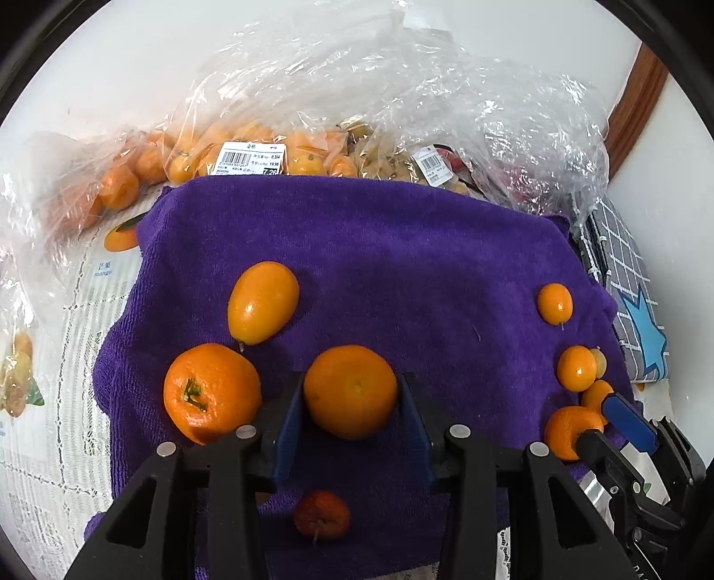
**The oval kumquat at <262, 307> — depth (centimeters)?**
roughly 11.9 cm

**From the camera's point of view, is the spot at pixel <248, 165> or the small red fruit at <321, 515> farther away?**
the spot at pixel <248, 165>

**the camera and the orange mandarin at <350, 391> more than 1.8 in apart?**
yes

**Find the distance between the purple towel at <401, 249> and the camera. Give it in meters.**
roughly 0.188 m

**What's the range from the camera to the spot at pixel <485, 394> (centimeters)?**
roughly 14.3 cm

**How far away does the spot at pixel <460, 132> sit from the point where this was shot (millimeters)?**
roughly 211 mm

